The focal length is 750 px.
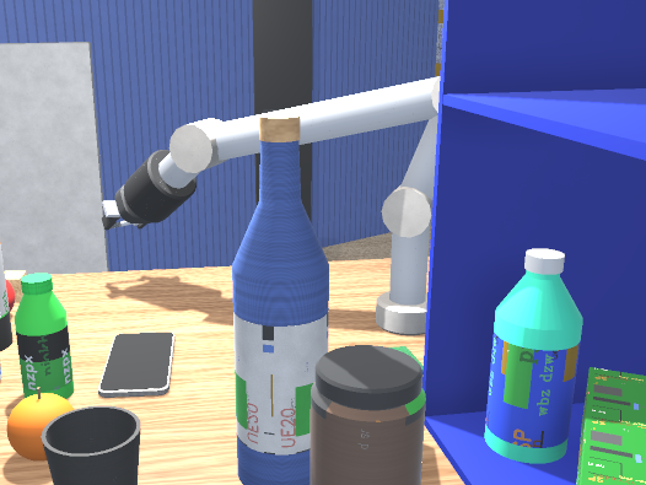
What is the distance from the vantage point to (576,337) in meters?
0.62

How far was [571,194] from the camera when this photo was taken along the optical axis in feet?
2.24

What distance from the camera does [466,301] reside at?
2.261 ft

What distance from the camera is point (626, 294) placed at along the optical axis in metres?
0.72

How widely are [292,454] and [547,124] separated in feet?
1.02

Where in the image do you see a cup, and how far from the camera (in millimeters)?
(95, 478), 497 millimeters

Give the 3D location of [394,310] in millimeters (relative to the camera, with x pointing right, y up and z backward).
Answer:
(86, -82, -913)

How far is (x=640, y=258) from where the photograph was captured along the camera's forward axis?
716mm

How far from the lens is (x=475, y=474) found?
62.5 cm

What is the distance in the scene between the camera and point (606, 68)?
65.5 cm

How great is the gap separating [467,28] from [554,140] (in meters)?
0.13

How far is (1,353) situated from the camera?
2.781 feet

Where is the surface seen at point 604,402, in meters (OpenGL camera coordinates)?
(0.228, -0.130, -0.625)
